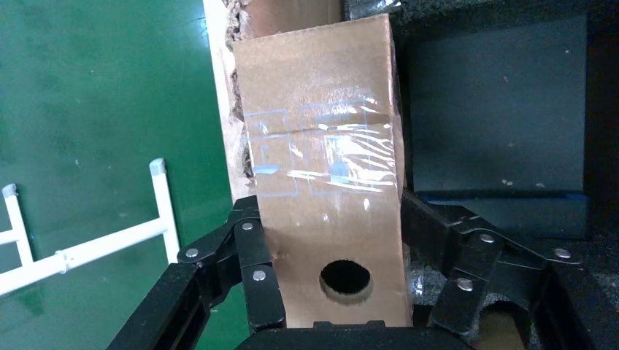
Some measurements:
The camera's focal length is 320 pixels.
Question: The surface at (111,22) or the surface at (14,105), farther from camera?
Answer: surface at (14,105)

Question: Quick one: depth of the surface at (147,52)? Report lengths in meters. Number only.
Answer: 0.411

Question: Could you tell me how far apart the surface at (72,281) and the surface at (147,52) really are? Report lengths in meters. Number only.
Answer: 0.448

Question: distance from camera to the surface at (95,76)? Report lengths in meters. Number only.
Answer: 0.452

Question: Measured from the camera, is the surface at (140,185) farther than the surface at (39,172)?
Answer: no

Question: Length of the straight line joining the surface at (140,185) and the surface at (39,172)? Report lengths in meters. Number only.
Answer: 0.234

